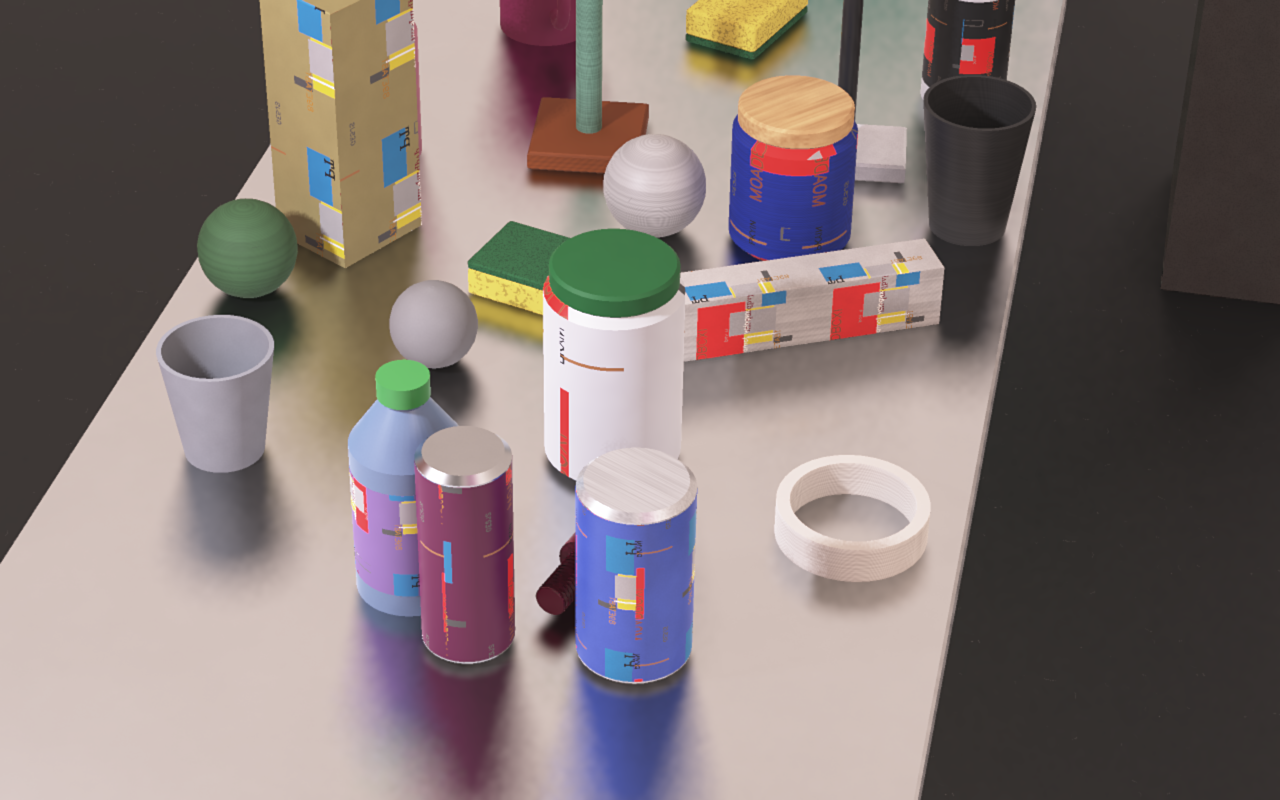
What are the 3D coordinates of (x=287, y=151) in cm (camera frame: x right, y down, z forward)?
(-24.0, -16.9, 182.0)

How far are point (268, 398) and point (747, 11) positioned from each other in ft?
2.046

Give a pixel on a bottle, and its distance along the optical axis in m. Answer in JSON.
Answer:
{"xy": [391, 485], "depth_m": 1.488}

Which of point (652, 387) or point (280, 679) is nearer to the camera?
point (280, 679)

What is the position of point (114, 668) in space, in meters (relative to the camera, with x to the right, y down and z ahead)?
(-0.295, 0.151, 1.503)

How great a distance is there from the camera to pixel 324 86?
69.29 inches

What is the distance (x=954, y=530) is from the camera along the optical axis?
161.4 cm

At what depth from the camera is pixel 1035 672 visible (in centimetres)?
265.0

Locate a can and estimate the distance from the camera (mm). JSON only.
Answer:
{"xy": [635, 564], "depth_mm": 1443}

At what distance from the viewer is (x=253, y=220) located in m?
1.768

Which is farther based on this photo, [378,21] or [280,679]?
[378,21]

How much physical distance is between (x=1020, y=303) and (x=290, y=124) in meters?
1.541

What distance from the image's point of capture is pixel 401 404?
147.6cm

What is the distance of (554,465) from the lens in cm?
165.0

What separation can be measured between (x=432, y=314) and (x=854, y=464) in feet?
0.950

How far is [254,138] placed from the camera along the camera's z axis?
11.377ft

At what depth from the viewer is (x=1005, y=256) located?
73.31 inches

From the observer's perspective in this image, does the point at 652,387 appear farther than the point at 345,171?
No

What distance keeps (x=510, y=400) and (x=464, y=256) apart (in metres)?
0.173
